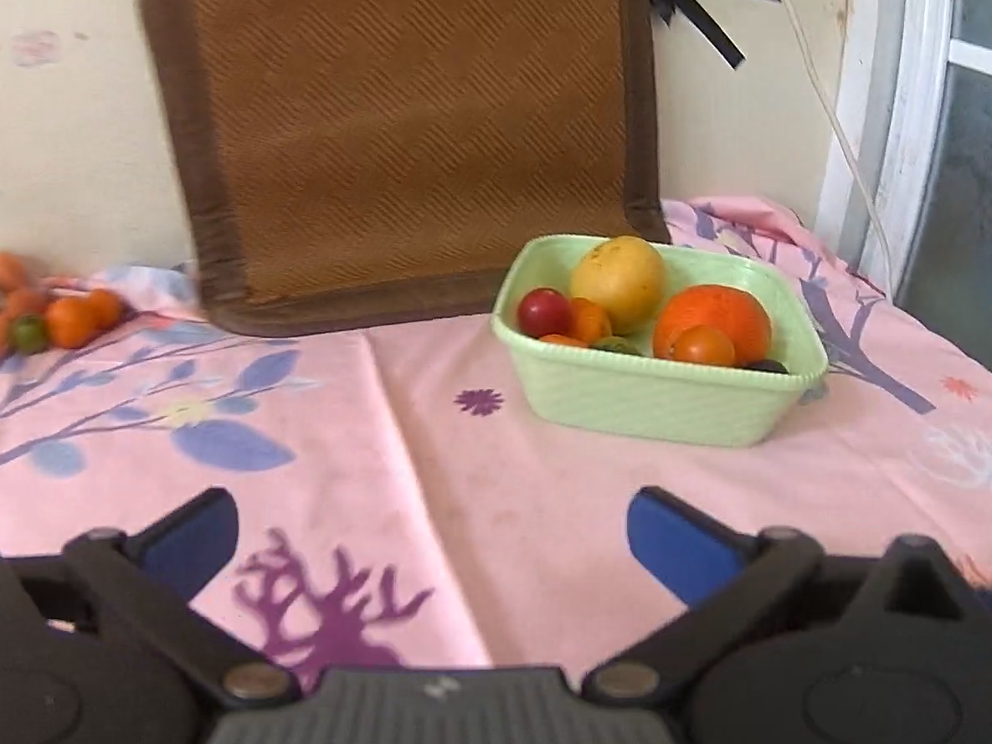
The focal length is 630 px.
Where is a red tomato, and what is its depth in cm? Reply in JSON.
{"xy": [544, 311], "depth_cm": 33.1}
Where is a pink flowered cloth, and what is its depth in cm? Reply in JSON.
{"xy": [418, 523], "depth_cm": 25.3}
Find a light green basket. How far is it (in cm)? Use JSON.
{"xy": [577, 387], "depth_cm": 29.5}
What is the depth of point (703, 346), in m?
0.269
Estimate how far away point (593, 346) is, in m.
0.335
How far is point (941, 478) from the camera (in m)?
0.261
